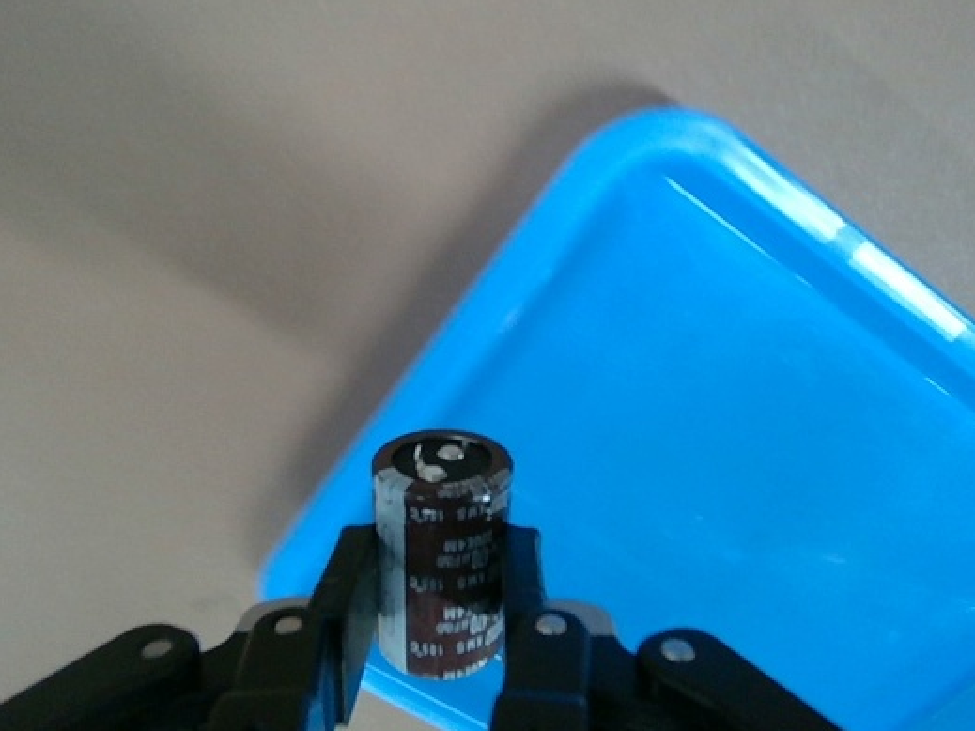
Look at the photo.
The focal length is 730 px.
Does the dark electrolytic capacitor located at (442, 482) measure less than 1.2 cm from side to side? True or false? -> False
Of the dark electrolytic capacitor located at (442, 482) and the tray located at (774, 448), which is a longer way from the camera? -> That would be the tray.
The dark electrolytic capacitor located at (442, 482) length? -> I'd put the dark electrolytic capacitor located at (442, 482) at 5.1 cm.
